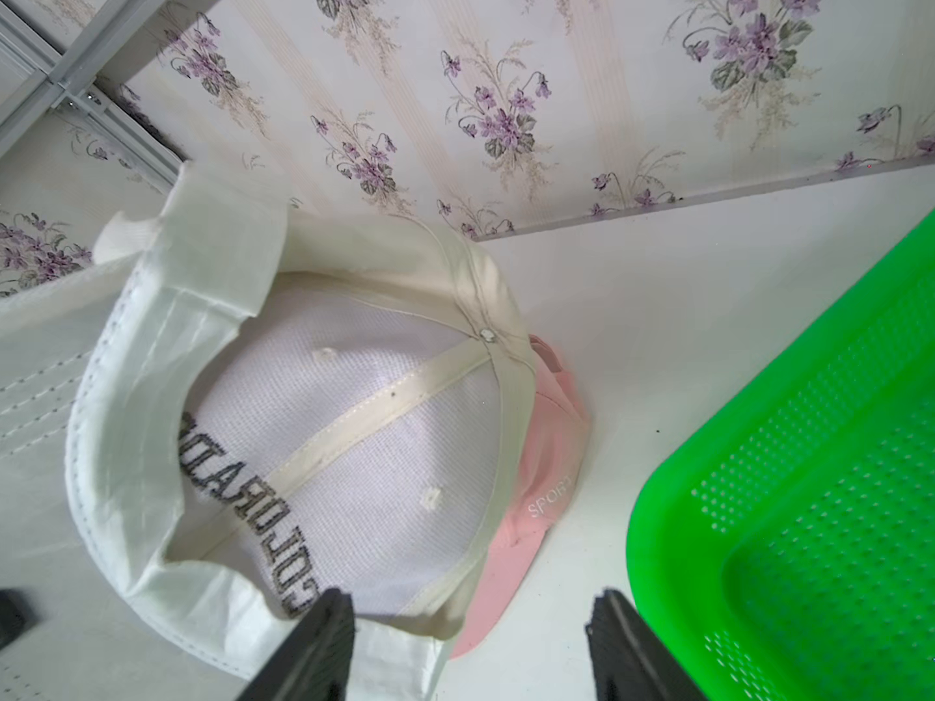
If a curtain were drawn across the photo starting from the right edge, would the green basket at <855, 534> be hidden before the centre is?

yes

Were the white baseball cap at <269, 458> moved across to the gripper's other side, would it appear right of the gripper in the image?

yes

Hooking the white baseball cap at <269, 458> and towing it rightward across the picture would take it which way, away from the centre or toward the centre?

toward the centre

